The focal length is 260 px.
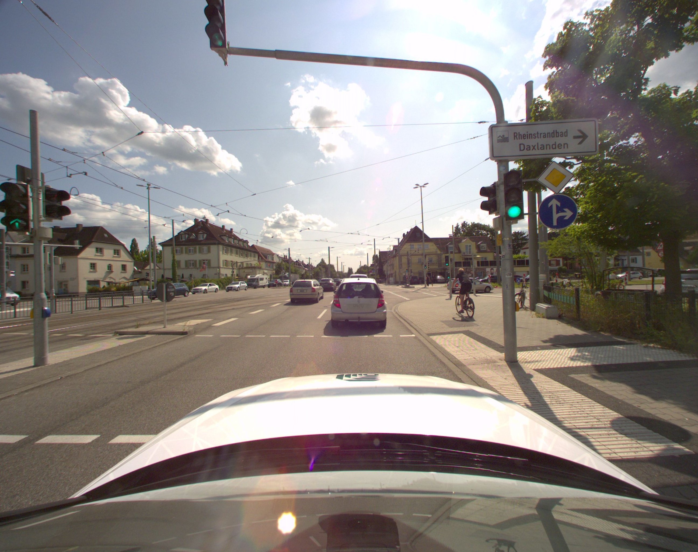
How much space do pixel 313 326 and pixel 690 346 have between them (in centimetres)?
804

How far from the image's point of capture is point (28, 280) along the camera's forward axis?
4658cm

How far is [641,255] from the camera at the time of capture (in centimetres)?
5857

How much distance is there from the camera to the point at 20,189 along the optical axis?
14.4 ft

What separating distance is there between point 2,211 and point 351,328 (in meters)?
7.45

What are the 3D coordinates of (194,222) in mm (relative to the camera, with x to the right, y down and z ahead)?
(-38156, -12282, 62553)

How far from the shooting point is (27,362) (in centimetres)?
479

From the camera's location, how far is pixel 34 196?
454 cm

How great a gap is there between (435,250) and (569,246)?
4515cm

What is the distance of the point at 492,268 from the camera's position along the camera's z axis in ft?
169

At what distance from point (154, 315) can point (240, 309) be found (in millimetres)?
3484

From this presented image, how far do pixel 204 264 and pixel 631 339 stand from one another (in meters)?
57.2

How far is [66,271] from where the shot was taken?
46.0 metres

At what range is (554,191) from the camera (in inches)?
175

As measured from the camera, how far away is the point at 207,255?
2269 inches

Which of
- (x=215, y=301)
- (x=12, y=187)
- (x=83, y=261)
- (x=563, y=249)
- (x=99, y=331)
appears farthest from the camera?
(x=83, y=261)

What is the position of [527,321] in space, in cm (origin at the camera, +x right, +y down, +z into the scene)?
(524, 140, 788)

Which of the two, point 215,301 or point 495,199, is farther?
point 215,301

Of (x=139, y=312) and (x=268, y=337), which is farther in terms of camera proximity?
(x=139, y=312)

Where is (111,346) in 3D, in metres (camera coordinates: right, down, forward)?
(-5.48, 1.61, 5.91)

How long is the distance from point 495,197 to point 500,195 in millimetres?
258

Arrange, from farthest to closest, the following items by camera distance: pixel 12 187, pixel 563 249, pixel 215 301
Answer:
1. pixel 215 301
2. pixel 563 249
3. pixel 12 187

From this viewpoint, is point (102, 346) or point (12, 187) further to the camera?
point (102, 346)
